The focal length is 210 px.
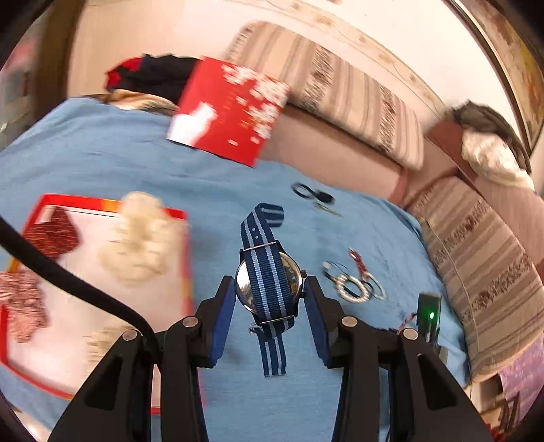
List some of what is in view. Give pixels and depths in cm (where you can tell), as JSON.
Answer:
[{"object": "striped sofa", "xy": [476, 265]}, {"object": "red box lid", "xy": [228, 109], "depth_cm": 43.5}, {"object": "open red box", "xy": [102, 282], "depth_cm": 18.8}, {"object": "wristwatch", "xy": [267, 282], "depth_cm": 11.9}, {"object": "blue cloth", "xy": [102, 160], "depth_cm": 31.0}]

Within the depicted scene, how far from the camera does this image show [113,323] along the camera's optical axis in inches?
6.08

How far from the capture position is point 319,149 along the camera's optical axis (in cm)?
60.6

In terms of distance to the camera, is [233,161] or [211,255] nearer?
[211,255]

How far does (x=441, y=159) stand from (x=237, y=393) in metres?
1.07

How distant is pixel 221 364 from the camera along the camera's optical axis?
201 millimetres

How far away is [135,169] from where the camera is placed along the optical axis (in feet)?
1.06

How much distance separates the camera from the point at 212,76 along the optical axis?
39.1 cm

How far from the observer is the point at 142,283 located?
0.21 metres

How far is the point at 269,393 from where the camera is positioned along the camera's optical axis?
0.636ft

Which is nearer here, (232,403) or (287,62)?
(232,403)

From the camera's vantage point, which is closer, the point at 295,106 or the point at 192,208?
the point at 192,208

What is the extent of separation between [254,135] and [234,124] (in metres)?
0.06

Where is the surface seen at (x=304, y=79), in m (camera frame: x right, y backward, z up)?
(0.094, -0.463, 0.407)

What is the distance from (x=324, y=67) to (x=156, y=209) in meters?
0.61

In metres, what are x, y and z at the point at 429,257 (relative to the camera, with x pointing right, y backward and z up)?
(0.611, -0.628, -0.112)

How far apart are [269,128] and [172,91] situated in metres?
0.37

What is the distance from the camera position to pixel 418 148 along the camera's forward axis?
23.70 inches
